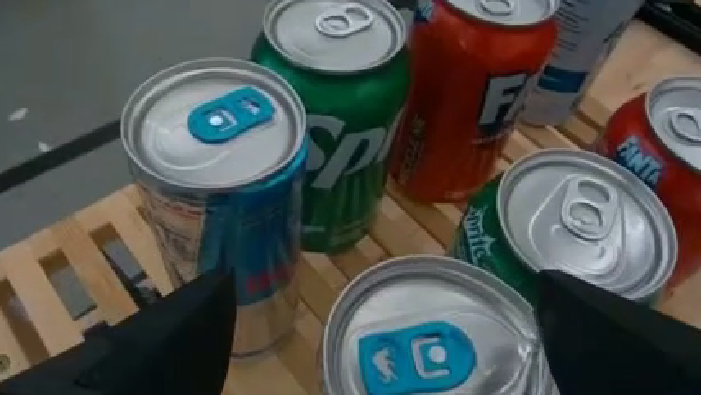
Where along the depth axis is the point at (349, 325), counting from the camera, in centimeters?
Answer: approx. 12.2 cm
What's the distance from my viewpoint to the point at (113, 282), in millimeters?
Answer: approx. 263 mm
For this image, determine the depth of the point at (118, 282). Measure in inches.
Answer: approx. 10.4 in
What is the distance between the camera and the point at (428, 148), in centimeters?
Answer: approx. 27.0 cm
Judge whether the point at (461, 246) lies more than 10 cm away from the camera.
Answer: yes
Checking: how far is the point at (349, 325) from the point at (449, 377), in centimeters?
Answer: approx. 2.5 cm
